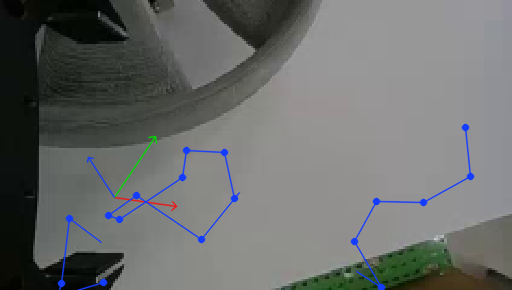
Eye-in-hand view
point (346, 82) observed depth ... 250 mm.
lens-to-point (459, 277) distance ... 1102 mm.
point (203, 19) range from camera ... 243 mm.
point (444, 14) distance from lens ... 259 mm.
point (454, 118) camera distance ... 256 mm.
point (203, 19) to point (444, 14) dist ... 239 mm.
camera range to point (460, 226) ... 252 mm.
